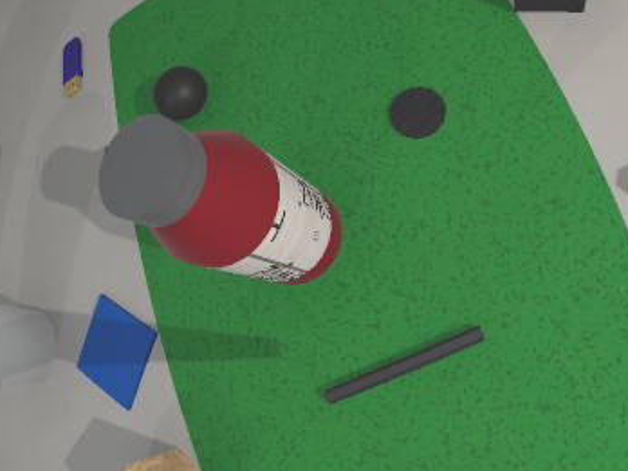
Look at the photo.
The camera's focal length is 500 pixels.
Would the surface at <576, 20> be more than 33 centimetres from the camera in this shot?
nope
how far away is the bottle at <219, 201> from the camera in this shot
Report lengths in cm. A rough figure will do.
Approximately 14 centimetres.
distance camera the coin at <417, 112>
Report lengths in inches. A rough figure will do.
I'd estimate 9 inches.
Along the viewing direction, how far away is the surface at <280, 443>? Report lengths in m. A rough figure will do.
Its depth is about 0.21 metres.
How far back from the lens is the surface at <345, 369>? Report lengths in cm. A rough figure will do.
It's about 21 centimetres away.
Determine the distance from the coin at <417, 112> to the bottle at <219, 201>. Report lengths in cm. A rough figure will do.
Just about 11 centimetres.
